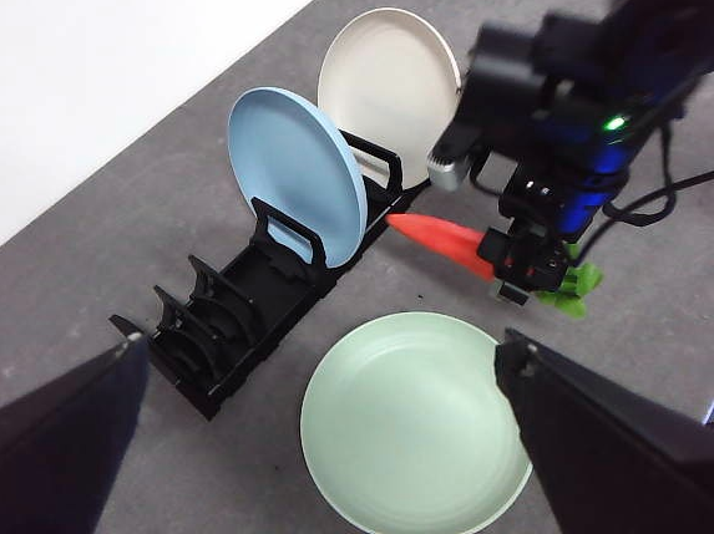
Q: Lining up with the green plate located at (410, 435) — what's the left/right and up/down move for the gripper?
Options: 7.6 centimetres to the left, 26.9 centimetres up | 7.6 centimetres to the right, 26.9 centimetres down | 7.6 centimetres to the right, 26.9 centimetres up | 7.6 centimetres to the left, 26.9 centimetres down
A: 7.6 centimetres to the right, 26.9 centimetres down
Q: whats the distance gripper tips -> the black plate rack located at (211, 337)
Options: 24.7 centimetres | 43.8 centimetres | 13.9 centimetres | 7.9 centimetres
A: 43.8 centimetres
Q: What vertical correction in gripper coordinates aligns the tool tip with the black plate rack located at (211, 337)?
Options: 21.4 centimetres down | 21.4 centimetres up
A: 21.4 centimetres down
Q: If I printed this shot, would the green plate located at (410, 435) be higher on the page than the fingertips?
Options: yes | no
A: no
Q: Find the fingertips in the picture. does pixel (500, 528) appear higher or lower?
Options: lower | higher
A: lower
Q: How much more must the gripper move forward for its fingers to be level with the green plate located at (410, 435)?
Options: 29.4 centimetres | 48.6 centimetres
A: 29.4 centimetres
